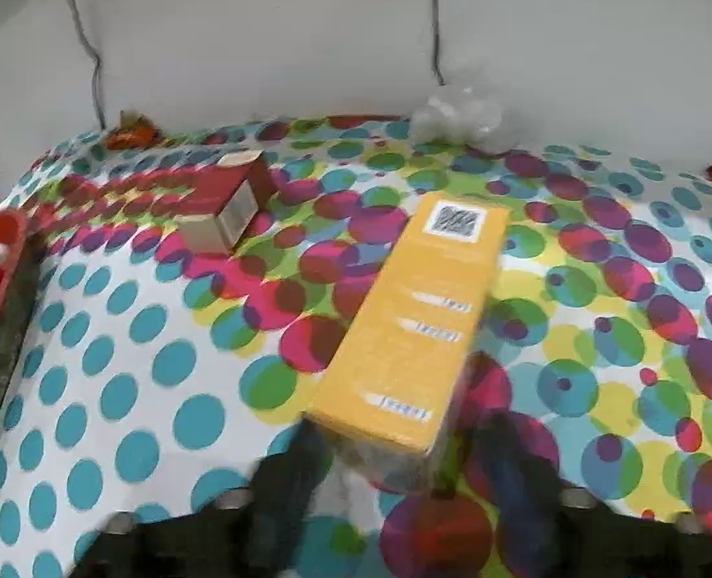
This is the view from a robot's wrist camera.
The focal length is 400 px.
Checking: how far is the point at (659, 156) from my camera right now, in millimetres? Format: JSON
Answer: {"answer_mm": 214}
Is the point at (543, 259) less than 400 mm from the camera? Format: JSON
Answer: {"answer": true}
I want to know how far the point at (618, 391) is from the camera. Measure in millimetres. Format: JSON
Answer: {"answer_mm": 122}
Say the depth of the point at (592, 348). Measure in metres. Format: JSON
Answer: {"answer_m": 0.136}
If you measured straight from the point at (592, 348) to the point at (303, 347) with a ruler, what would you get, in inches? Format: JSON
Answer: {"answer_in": 4.6}
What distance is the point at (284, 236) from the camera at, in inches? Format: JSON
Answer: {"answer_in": 8.2}
